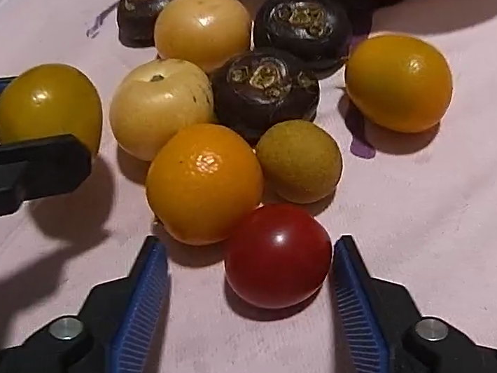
Prompt: Planning a pinch grasp: is the small red tomato at pixel (x=277, y=253) narrower than the 4.5 centimeters finger gap? Answer yes or no.
Response: Yes.

Prompt: please estimate depth for the small red tomato at pixel (x=277, y=253)
Response: Approx. 11.2 centimeters.

Prompt: Could you estimate how far the small olive-brown round fruit at pixel (x=301, y=158) is from the camera?
Response: Approx. 13.1 centimeters.

Prompt: Am I right that the small olive-brown round fruit at pixel (x=301, y=158) is wider than 5.3 centimeters? Answer yes or no.
Response: No.

